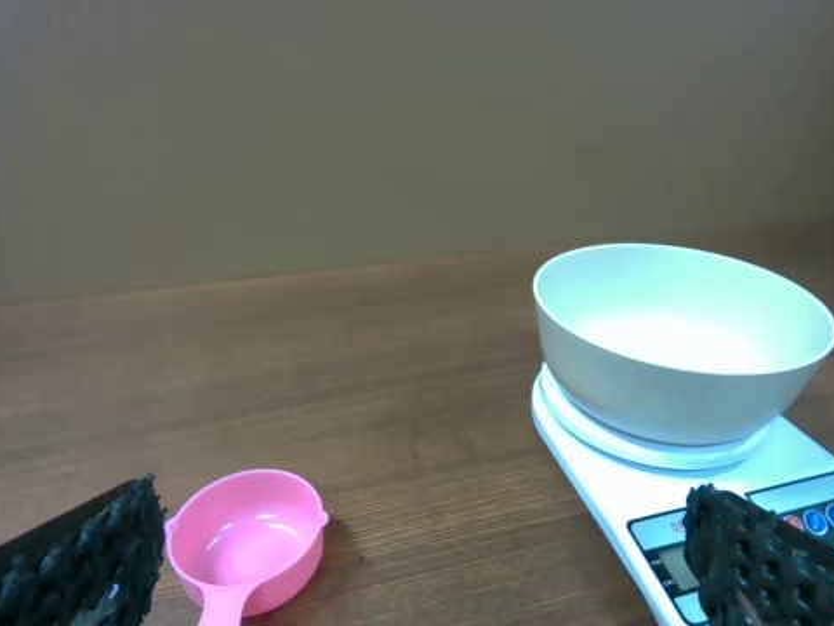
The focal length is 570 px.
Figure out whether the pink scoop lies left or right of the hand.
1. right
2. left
2. left
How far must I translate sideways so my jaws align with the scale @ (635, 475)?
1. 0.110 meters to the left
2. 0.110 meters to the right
2. 0.110 meters to the right
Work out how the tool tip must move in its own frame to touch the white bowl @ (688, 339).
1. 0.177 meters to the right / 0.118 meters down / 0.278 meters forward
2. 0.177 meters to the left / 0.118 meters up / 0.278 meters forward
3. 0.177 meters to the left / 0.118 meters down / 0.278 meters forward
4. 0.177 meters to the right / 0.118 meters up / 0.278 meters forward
1. 0.177 meters to the right / 0.118 meters down / 0.278 meters forward
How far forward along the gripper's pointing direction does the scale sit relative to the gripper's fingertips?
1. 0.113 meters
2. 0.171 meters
2. 0.171 meters
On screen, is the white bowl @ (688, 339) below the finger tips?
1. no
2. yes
1. no
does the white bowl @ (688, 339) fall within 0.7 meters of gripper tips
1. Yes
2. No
1. Yes
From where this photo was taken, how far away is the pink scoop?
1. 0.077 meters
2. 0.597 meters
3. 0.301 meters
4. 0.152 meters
3. 0.301 meters
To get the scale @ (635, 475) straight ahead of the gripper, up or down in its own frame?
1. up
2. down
2. down
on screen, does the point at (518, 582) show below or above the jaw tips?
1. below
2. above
1. below
